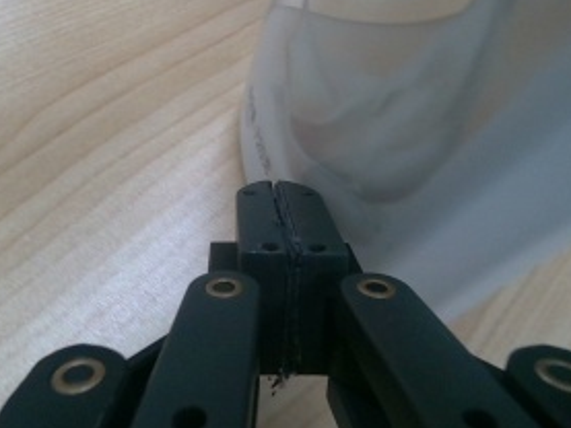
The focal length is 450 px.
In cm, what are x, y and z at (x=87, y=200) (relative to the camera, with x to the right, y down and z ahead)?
(-5.7, -0.4, 12.5)

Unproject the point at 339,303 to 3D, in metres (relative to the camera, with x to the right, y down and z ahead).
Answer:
(0.009, 0.015, 0.077)

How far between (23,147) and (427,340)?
0.402ft

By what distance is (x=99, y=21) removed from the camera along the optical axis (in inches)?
6.18

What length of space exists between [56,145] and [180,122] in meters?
0.039

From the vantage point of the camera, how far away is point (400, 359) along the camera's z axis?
0.201ft

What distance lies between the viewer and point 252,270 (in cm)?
8.4

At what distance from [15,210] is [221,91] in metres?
0.077

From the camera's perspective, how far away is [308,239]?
8.9 centimetres

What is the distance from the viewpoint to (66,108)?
5.41 inches

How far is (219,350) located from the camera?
61 millimetres

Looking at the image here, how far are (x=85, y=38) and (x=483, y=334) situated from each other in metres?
0.163

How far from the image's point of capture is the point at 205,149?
0.144 meters

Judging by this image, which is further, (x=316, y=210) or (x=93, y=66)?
(x=93, y=66)

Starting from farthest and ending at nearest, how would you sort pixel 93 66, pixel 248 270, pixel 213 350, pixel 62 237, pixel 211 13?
1. pixel 211 13
2. pixel 93 66
3. pixel 62 237
4. pixel 248 270
5. pixel 213 350

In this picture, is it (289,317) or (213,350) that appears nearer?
(213,350)

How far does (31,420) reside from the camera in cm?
5.0
